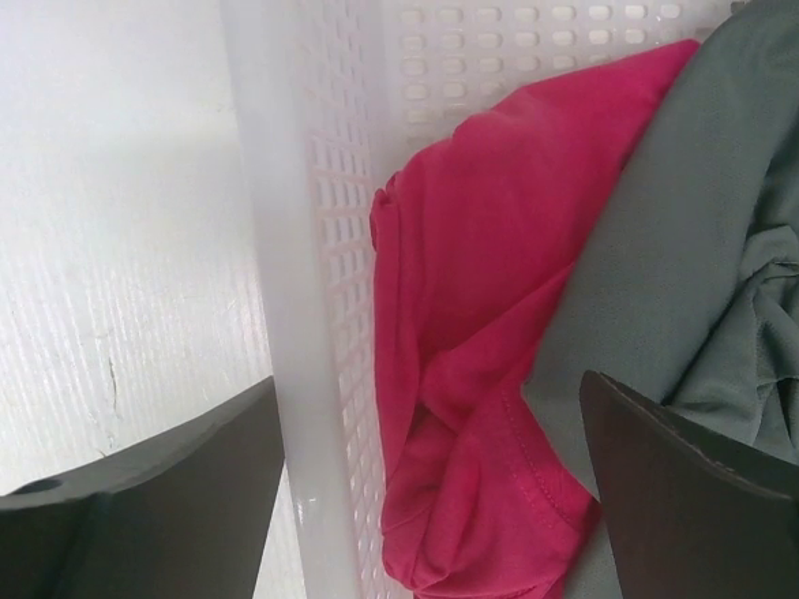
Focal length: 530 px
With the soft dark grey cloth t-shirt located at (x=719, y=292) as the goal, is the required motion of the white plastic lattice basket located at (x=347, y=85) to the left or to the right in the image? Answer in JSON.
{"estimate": "right"}
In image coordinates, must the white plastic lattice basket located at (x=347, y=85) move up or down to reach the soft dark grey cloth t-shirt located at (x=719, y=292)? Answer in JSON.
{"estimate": "down"}
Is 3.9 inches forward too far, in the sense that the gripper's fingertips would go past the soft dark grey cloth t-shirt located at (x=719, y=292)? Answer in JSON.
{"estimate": true}
